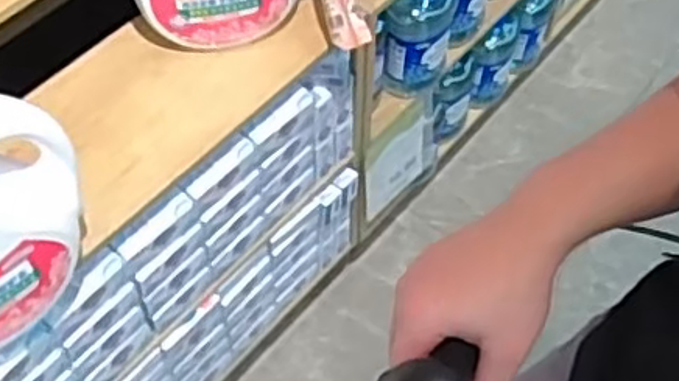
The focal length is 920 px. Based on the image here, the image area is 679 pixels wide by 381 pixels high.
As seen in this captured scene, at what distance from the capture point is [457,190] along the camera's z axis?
196.4 cm

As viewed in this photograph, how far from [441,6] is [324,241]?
1.526ft

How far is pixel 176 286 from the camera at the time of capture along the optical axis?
3.970 feet

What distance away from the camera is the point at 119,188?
1.003 meters

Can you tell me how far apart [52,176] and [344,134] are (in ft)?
1.914

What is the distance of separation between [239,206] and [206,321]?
24.7 centimetres

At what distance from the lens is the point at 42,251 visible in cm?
85.2

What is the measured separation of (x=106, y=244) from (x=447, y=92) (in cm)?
83.0

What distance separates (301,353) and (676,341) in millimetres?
1254

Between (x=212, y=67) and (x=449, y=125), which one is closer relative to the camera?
(x=212, y=67)

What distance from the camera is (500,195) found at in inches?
78.72

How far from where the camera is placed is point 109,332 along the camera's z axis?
1138 millimetres

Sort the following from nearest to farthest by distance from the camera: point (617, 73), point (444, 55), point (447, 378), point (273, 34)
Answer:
1. point (447, 378)
2. point (273, 34)
3. point (444, 55)
4. point (617, 73)

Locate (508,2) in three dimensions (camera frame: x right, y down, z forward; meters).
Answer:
(0.314, -0.349, 1.657)

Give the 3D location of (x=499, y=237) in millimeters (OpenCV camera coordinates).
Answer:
(97, 28, 552)

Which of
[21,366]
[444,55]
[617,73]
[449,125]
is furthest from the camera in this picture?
[617,73]

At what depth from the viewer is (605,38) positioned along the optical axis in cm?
221.9

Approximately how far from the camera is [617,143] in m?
0.534

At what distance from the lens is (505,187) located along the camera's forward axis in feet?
6.574

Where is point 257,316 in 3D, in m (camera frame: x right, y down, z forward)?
(-0.130, 0.203, 1.539)

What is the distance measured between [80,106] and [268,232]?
0.380 metres

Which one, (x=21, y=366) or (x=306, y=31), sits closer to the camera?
(x=21, y=366)

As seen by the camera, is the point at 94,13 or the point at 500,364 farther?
the point at 94,13
